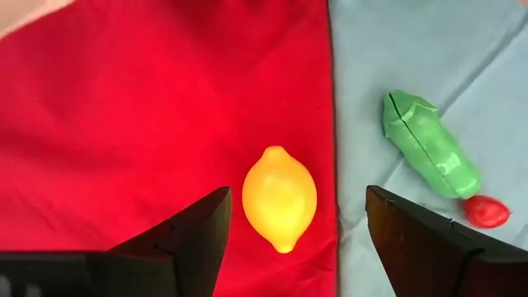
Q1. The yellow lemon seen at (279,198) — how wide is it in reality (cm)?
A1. 4.4 centimetres

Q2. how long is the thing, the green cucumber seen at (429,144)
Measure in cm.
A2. 8.6 centimetres

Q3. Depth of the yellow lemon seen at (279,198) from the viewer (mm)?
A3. 142 millimetres

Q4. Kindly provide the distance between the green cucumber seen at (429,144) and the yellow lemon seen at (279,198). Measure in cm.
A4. 10.4 centimetres

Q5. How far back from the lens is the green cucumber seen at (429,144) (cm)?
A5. 16.8 centimetres

